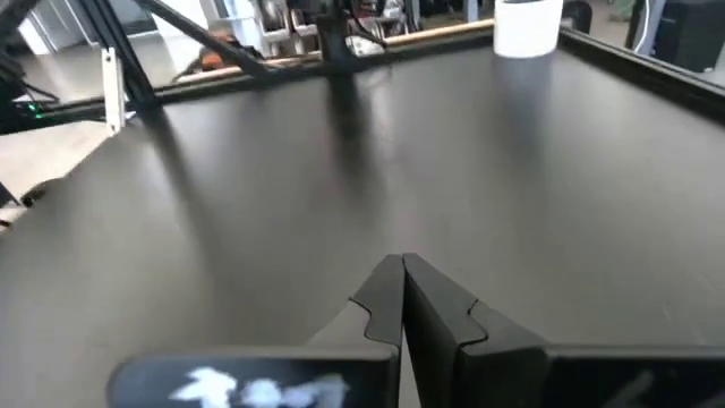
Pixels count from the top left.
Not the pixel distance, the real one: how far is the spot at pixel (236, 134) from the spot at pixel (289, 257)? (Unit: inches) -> about 10.9 inches
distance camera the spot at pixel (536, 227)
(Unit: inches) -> about 10.7 inches
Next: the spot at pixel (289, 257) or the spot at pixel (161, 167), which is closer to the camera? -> the spot at pixel (289, 257)
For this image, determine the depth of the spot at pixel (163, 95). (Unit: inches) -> about 26.0 inches
